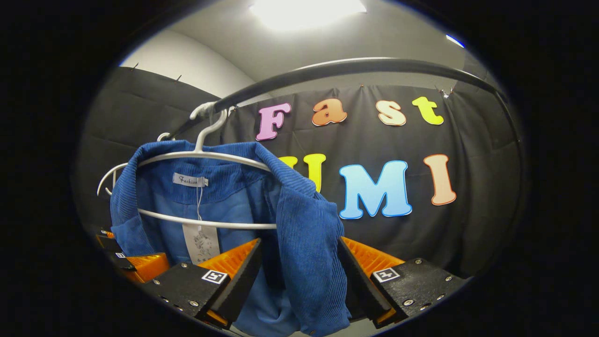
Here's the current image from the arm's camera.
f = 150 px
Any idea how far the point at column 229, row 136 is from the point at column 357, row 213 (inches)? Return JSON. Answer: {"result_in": 42.5}
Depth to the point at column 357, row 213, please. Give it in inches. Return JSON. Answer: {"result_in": 25.1}
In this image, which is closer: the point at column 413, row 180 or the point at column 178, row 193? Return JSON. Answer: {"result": "point at column 178, row 193"}
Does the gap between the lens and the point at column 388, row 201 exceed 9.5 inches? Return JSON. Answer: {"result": true}
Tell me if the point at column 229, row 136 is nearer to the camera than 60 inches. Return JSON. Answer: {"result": true}
